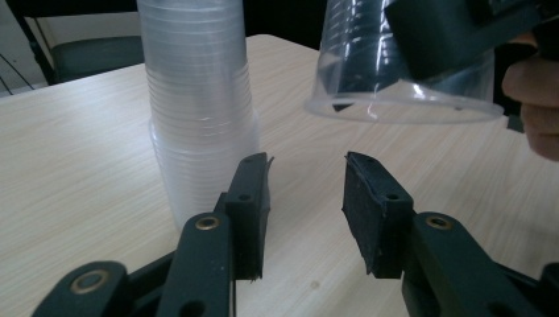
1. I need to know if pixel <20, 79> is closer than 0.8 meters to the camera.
Nope
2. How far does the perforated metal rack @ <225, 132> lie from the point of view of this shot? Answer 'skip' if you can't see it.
skip
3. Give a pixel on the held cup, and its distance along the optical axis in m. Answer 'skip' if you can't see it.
<402, 73>, 0.092 meters
